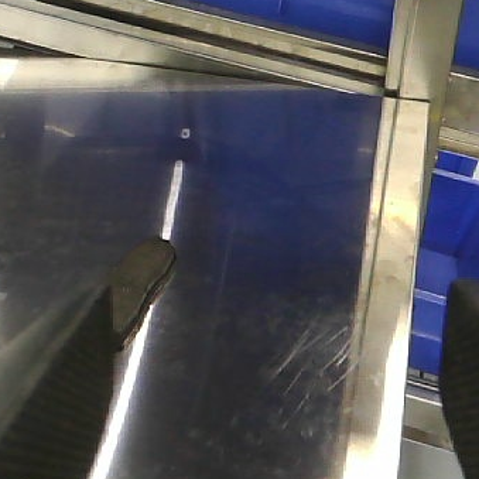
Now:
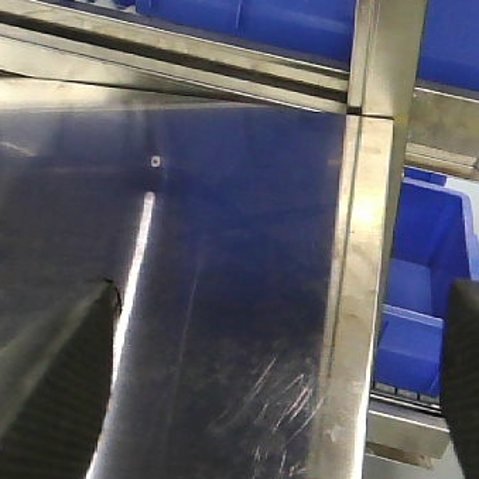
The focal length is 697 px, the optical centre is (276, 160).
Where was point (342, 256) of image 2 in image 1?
[380, 225]
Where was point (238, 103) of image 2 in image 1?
[279, 85]
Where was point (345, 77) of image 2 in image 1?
[383, 61]
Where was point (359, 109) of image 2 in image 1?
[396, 92]
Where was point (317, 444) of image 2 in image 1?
[361, 388]
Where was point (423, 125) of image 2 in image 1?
[456, 109]
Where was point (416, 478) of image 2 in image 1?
[438, 460]
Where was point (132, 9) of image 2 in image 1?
out of view
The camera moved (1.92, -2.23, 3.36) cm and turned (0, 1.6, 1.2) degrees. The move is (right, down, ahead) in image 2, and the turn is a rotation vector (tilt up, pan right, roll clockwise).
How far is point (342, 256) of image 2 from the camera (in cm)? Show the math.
Match in image 1: (380, 225)
Lens distortion: small
Corrected for the turn = (380, 225) rotated by (0, -1.6, -1.2) degrees = (362, 223)
Shift in y = 223 - 256 = -33 px
Pixels from centre = 223 - 160 = 63 px
Depth = (focal length * move down - pixels from centre * move ahead) / shift = (697 * (-2.23) - 63 * 3.36) / (-33) = (-1554.31 - 211.68) / (-33) = -1765.99 / (-33) = 53.5 cm
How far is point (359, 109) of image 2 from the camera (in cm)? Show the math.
Match in image 1: (396, 92)
Lens distortion: small
Corrected for the turn = (396, 92) rotated by (0, -1.6, -1.2) degrees = (375, 90)
Shift in y = 90 - 109 = -19 px
Pixels from centre = 90 - 160 = -70 px
Depth = (focal length * move down - pixels from centre * move ahead) / shift = (697 * (-2.23) - (-70) * 3.36) / (-19) = (-1554.31 - (-235.2)) / (-19) = -1319.11 / (-19) = 69.4 cm
